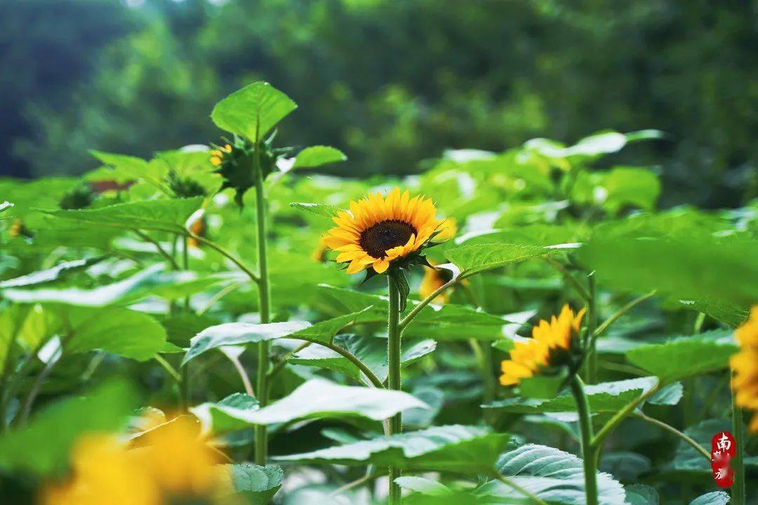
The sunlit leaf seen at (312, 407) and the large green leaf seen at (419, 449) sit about 12 centimeters from each other.
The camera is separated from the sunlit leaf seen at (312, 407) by 98 centimeters.
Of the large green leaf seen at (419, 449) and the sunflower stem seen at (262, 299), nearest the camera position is the large green leaf.
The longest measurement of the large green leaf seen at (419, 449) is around 22 centimeters.
